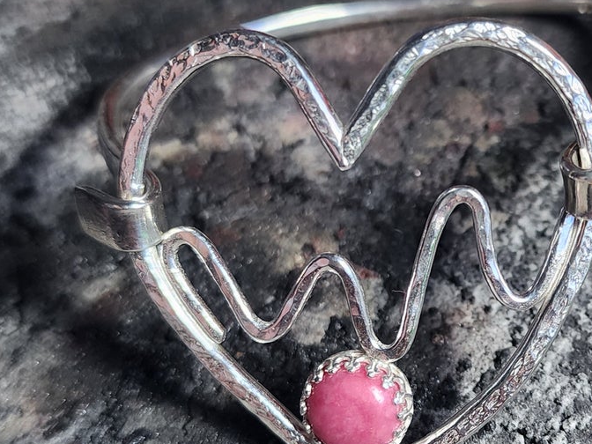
the pink gemstone cabochon distance from lens - 175 mm
